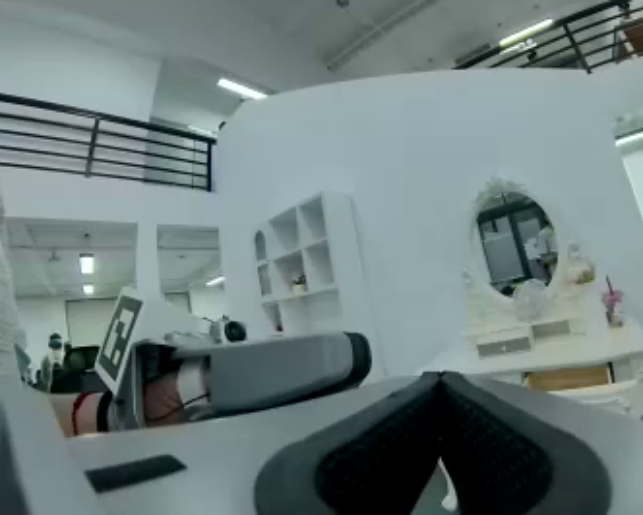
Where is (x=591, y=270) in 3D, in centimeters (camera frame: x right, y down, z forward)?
(99.2, 7.3, 78.1)

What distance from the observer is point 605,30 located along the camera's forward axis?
1731 mm

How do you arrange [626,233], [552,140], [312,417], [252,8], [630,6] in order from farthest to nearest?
[252,8] > [630,6] > [552,140] > [626,233] > [312,417]

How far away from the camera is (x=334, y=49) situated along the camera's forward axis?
5.068 metres

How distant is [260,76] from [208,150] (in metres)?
1.563

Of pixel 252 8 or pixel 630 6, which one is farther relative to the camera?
pixel 252 8

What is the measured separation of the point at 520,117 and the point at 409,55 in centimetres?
510.8

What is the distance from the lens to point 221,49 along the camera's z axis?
4.103 meters

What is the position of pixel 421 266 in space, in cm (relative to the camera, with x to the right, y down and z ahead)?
(57.7, 5.8, 166.2)

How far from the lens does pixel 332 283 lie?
191.3 cm

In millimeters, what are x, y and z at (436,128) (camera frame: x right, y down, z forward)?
(651, -786, 1560)

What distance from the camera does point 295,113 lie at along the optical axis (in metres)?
2.660

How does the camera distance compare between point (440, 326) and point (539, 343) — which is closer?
point (539, 343)

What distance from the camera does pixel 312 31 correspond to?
4678 millimetres

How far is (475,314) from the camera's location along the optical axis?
1386mm

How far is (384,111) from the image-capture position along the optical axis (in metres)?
1.874

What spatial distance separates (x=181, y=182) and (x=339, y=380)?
427.3cm

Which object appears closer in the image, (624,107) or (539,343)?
(539,343)

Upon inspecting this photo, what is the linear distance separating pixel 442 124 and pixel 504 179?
0.547 meters

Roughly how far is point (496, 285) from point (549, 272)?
29.0 cm

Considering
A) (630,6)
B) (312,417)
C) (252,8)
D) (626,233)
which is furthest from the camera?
(252,8)

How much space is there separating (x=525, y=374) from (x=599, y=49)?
3862 millimetres

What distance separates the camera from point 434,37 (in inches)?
176.46
